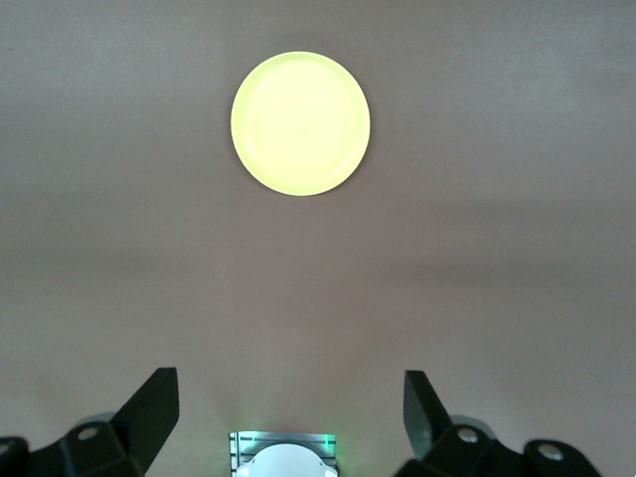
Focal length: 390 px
### Give the pixel coordinates of a yellow plate.
(300, 124)

